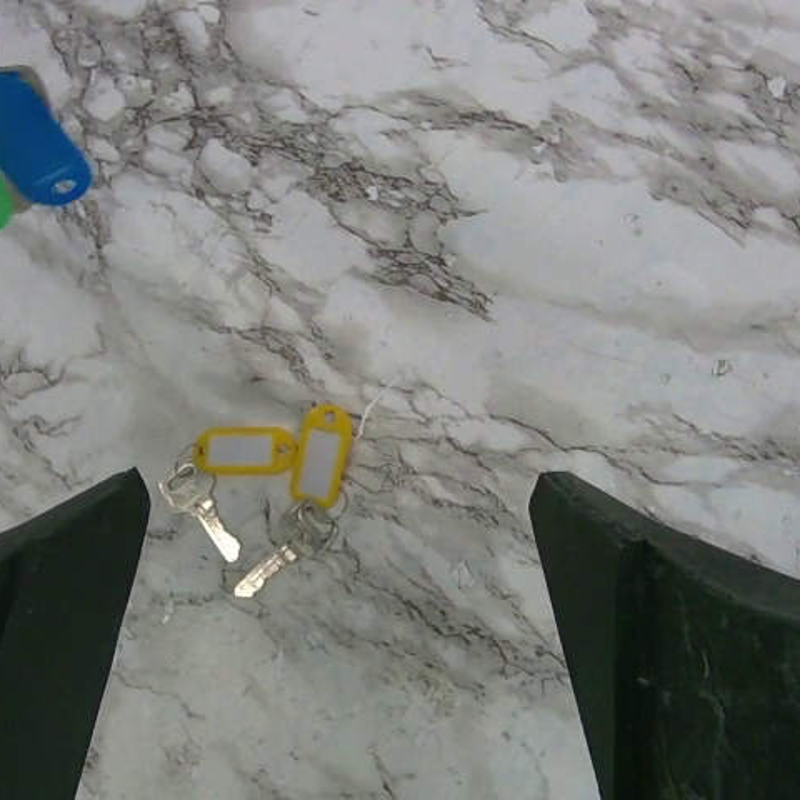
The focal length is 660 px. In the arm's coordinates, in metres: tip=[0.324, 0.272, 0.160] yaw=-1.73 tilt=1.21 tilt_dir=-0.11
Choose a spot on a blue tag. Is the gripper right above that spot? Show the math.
Blue tag: pixel (25, 140)
Where the gripper would land: (397, 551)
Error right in the picture ≈ -0.083 m
Error up in the picture ≈ 0.095 m
Picture right, in the arm's axes = (cos(yaw), sin(yaw)) = (cos(-1.73), sin(-1.73)) = (-0.159, -0.987)
Picture up, in the arm's axes = (-sin(yaw), cos(yaw)) = (0.987, -0.159)
Move = error right × picture right + error up × picture up = -0.083 × (-0.159, -0.987) + 0.095 × (0.987, -0.159) = (0.107, 0.067) m
New position = tip + move = (0.324, 0.272) + (0.107, 0.067) = (0.431, 0.339) m
Distance to move = √(0.107² + 0.067²) = 0.126 m
Lined up (within 0.02 m)? 0.126 ≥ 0.02, so no
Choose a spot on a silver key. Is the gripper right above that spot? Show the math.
Silver key: pixel (185, 492)
Where the gripper would land: (397, 551)
Error right in the picture ≈ -0.097 m
Error up in the picture ≈ 0.029 m
Picture right, in the arm's axes = (cos(yaw), sin(yaw)) = (cos(-1.73), sin(-1.73)) = (-0.159, -0.987)
Picture up, in the arm's axes = (-sin(yaw), cos(yaw)) = (0.987, -0.159)
Move = error right × picture right + error up × picture up = -0.097 × (-0.159, -0.987) + 0.029 × (0.987, -0.159) = (0.044, 0.091) m
New position = tip + move = (0.324, 0.272) + (0.044, 0.091) = (0.368, 0.363) m
Distance to move = √(0.044² + 0.091²) = 0.101 m
Lined up (within 0.02 m)? 0.101 ≥ 0.02, so no
